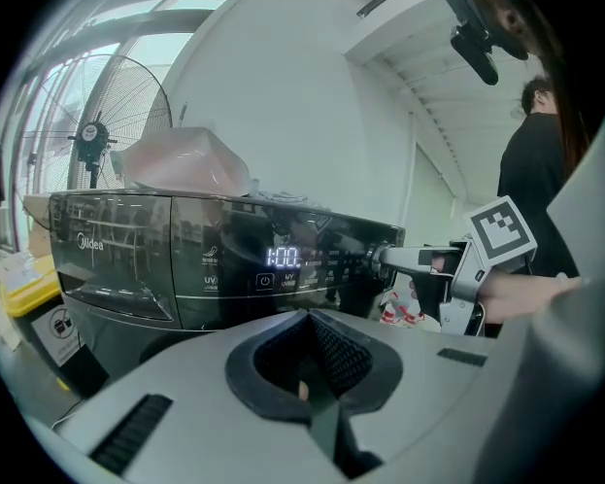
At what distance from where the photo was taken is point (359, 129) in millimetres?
1004

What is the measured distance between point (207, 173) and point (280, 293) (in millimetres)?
181

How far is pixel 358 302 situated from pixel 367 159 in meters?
1.299

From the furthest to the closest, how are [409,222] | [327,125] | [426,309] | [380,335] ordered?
[409,222], [327,125], [426,309], [380,335]

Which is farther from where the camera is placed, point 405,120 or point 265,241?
point 405,120

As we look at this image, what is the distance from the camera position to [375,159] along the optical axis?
116.1cm

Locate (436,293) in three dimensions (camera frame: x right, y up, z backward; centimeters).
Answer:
(16.7, -6.6, -13.9)

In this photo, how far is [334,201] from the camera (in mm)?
1075

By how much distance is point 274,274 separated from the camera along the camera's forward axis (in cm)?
14.6

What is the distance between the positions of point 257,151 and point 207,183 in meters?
0.743

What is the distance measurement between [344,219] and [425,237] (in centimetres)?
317.5

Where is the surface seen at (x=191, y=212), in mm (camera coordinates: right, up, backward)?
(-92, 25, -104)

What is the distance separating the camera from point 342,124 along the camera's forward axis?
0.923m

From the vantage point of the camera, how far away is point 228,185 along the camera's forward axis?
0.201m

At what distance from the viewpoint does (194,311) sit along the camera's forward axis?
0.118 m

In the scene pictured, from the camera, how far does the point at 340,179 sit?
1.044m

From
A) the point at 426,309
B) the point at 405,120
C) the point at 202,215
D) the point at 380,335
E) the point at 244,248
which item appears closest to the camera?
the point at 380,335

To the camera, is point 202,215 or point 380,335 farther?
point 202,215

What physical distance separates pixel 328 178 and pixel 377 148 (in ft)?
2.198

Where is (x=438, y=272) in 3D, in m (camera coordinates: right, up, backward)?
(0.152, -0.035, -0.127)

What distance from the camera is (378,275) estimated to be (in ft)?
0.721

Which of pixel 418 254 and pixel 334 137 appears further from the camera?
pixel 334 137

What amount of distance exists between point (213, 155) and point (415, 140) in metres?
2.316
